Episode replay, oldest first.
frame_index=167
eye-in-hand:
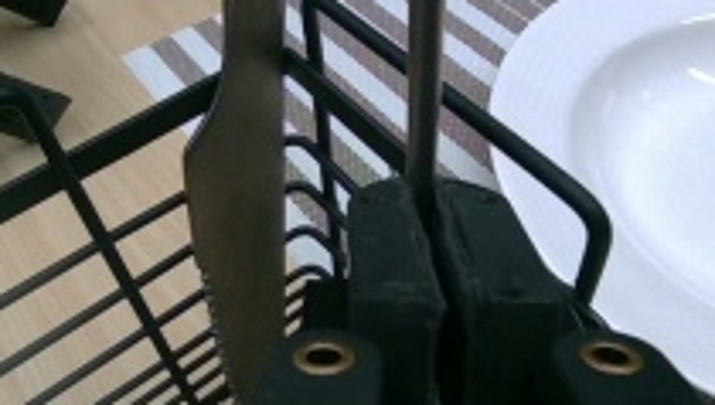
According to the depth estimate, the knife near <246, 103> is 13.2 centimeters from the camera.
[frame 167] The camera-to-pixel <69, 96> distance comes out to 29.9 centimeters.
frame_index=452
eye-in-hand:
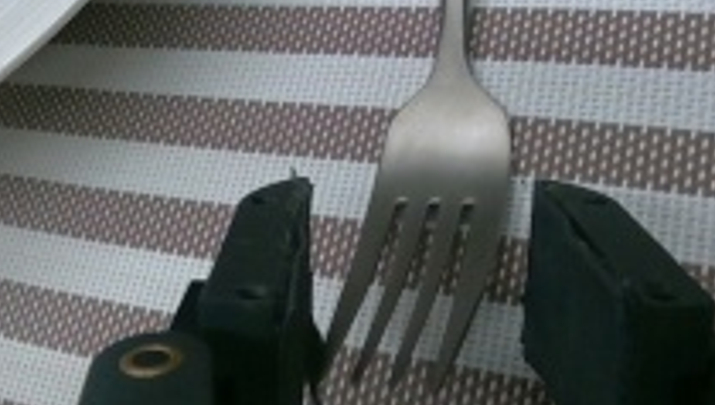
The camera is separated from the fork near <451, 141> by 13.1 centimeters.
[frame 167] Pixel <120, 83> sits 33.0 centimeters from the camera.
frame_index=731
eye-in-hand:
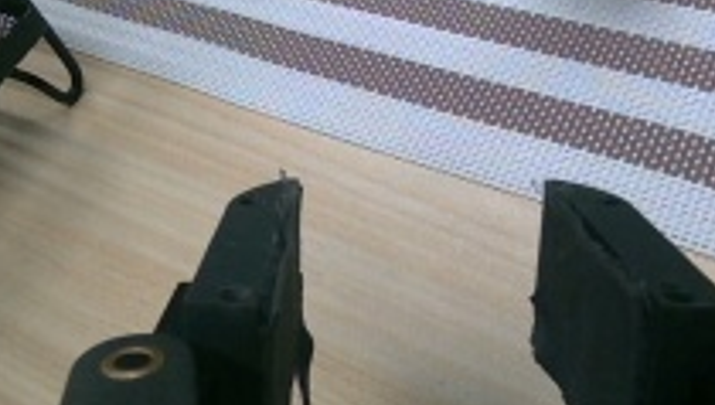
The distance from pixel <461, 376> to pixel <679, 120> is 7.0 centimeters.
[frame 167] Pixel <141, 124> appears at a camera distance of 12.7 centimeters.
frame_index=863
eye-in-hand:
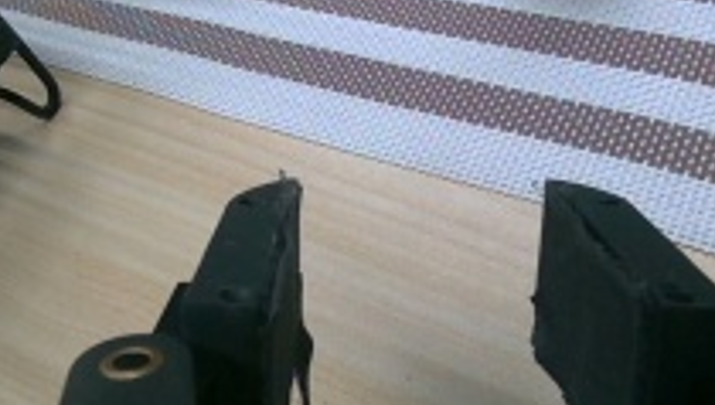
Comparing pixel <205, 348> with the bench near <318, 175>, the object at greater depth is the bench near <318, 175>.
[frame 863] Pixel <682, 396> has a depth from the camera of 7.1 centimeters.
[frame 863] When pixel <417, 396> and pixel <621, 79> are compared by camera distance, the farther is pixel <621, 79>.
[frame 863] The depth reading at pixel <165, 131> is 18.3 centimeters.
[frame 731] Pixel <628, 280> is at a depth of 7.3 centimeters.
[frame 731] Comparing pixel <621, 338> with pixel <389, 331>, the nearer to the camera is pixel <621, 338>.
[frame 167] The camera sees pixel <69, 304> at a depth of 25.7 centimeters.
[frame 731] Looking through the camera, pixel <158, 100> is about 18.8 centimeters away.
